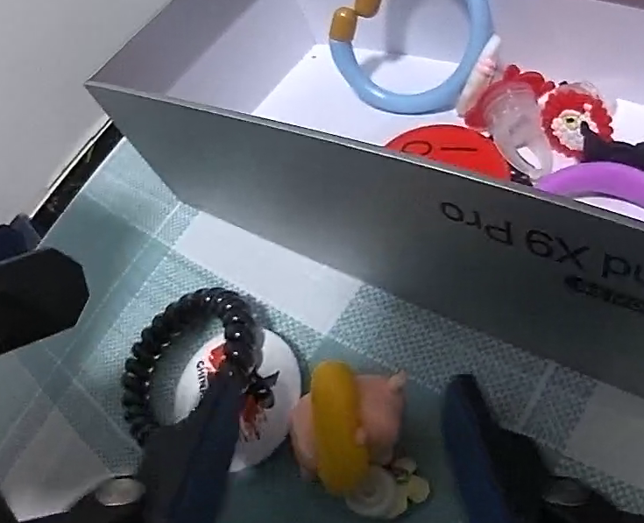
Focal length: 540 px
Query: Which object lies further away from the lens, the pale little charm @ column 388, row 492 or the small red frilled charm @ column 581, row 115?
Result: The small red frilled charm
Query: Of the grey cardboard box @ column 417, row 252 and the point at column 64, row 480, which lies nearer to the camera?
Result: The grey cardboard box @ column 417, row 252
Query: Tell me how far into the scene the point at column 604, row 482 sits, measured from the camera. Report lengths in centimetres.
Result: 10.3 cm
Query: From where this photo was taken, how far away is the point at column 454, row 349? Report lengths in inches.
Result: 5.3 in
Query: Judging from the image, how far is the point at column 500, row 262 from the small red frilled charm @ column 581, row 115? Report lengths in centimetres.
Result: 6.9 cm
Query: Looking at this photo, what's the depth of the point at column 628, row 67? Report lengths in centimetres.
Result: 14.2 cm
